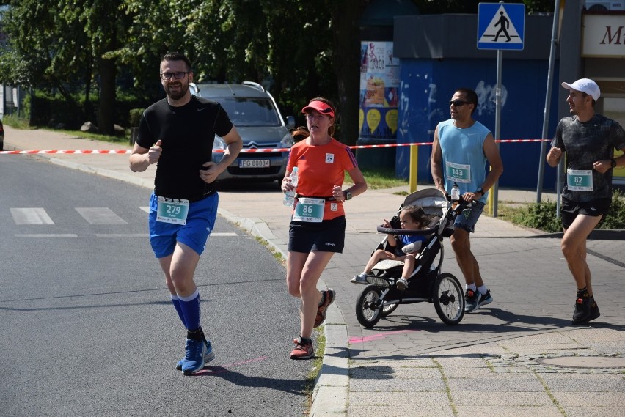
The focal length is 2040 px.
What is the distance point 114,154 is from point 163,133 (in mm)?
40525

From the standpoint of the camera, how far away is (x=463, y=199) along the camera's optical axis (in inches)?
611

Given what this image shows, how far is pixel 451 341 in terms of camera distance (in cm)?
1382

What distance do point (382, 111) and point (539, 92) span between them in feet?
19.4

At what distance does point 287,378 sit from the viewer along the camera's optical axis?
481 inches

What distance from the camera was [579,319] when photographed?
49.4 feet

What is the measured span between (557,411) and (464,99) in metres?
6.03

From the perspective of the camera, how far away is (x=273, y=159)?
1428 inches

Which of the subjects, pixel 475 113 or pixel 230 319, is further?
pixel 475 113

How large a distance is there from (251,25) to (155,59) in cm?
2241

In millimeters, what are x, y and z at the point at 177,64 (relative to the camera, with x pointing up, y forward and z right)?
(867, 12222, -808)

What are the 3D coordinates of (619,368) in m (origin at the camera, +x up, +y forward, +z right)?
(-0.93, 11.81, 1.78)

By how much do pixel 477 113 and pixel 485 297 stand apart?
68.5 ft

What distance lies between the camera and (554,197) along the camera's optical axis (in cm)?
3382

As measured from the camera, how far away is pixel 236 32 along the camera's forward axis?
149ft

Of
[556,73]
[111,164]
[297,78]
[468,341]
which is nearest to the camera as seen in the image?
[468,341]

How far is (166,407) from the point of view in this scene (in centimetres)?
1086

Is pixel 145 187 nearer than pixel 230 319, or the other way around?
pixel 230 319

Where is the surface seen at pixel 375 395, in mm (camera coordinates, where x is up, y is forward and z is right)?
(-982, 10698, 333)

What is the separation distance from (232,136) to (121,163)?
113ft

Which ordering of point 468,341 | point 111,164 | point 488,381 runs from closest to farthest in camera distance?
point 488,381 < point 468,341 < point 111,164

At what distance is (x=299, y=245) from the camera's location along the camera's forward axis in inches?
525

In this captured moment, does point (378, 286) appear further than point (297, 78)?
No
